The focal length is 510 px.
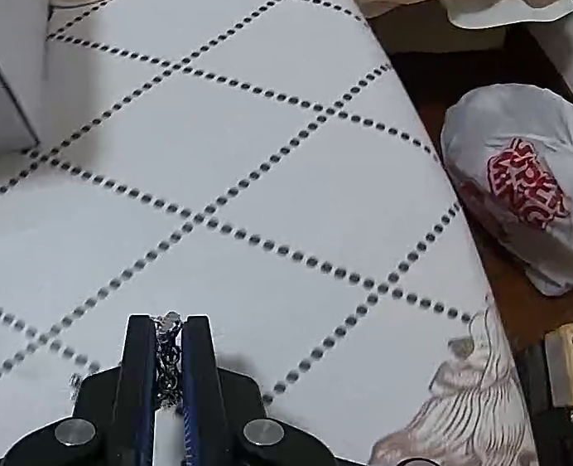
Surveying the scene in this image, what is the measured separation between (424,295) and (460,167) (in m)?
0.491

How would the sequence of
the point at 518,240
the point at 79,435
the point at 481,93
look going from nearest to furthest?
the point at 79,435 → the point at 518,240 → the point at 481,93

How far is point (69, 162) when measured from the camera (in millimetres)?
168

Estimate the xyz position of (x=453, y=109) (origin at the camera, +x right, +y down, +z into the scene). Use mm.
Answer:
(237, -164, 670)

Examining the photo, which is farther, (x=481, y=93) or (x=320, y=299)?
(x=481, y=93)

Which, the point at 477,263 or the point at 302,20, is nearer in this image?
the point at 477,263

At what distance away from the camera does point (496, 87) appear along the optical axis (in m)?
0.647

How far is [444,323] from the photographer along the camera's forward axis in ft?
0.503

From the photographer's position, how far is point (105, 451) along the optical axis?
0.222ft

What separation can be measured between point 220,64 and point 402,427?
0.145 meters

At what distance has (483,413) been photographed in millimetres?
142

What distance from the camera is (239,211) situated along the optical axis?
0.165m

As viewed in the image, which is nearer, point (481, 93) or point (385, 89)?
point (385, 89)

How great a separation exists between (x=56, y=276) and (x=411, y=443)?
121mm

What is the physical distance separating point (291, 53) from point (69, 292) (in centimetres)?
12.4

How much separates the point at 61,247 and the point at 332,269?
8.7 centimetres

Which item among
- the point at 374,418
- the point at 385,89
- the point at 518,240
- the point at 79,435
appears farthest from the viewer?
the point at 518,240

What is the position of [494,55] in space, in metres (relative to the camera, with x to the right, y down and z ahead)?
(0.363, -0.283, 0.773)

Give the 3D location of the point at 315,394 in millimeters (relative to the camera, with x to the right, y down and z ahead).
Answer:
(10, 46, 142)

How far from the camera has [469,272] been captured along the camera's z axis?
6.34 inches

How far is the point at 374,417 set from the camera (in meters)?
0.140

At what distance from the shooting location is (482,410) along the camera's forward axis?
142 millimetres

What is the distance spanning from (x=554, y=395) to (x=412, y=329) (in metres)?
0.514
